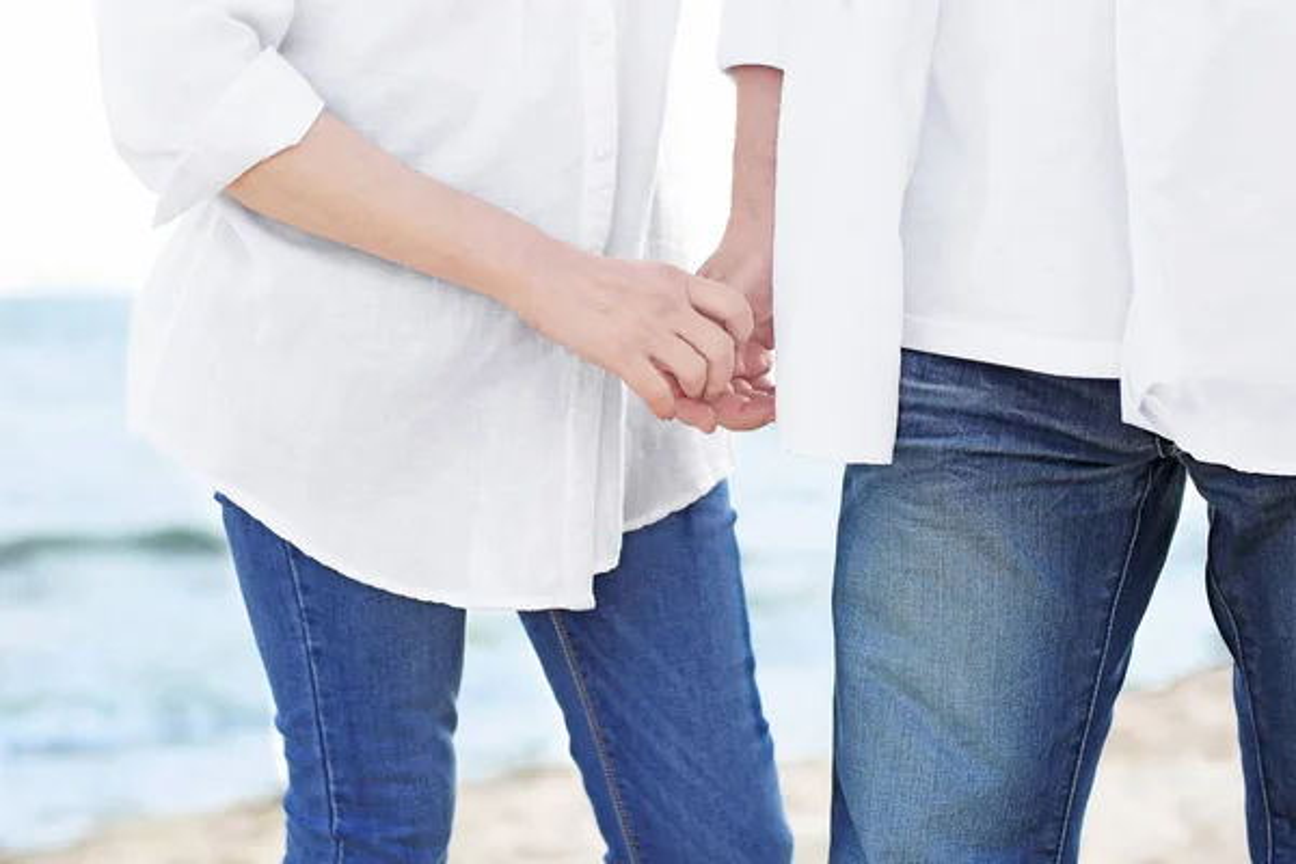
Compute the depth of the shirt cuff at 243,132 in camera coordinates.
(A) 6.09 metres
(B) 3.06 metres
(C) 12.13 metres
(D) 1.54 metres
D
